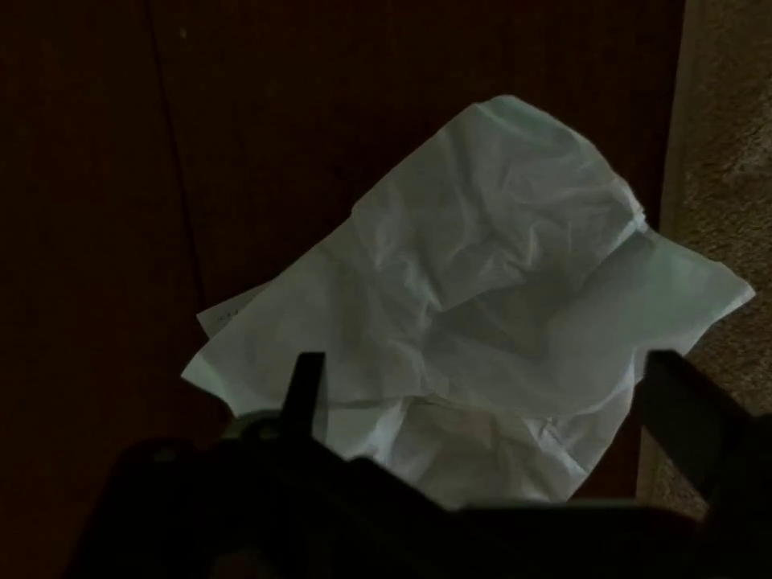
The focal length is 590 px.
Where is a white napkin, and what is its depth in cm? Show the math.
Location: (489, 296)
Endpoints: (346, 222), (602, 454)
Apparent span = √((602 − 346)² + (454 − 222)²) = 345 px
Actual span ≈ 15.4 cm
Distance = focal length × actual span / apparent span = 590 × 15.4 / 345 = 26.3 cm
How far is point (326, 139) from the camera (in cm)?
24.5
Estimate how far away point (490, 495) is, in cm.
28.1
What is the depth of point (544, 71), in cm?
23.8
